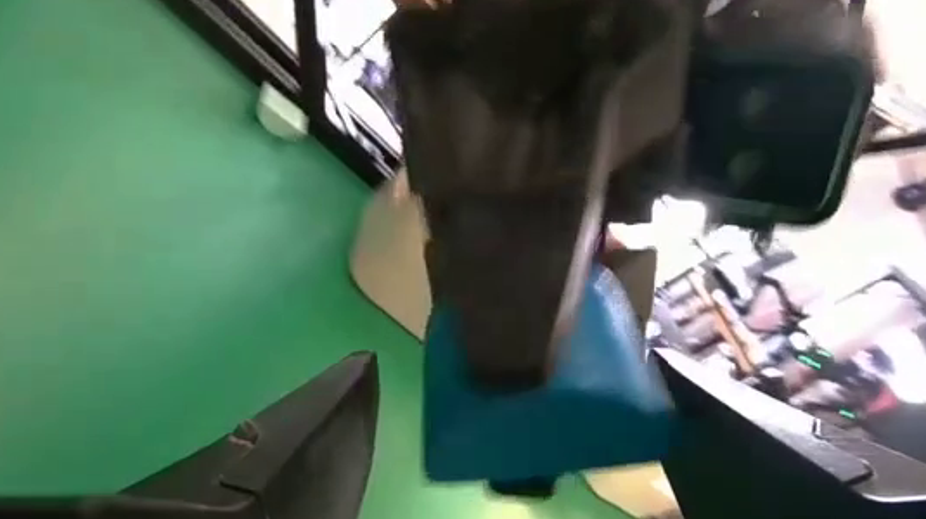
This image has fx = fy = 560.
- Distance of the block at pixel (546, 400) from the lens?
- ~8.9 cm
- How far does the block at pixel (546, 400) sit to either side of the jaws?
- Right by 0.1 cm
